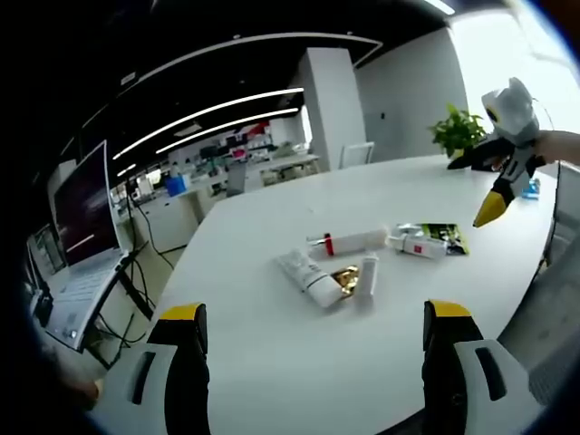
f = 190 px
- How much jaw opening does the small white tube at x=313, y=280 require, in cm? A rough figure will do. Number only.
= 4
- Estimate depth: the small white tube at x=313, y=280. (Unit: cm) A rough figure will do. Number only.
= 28
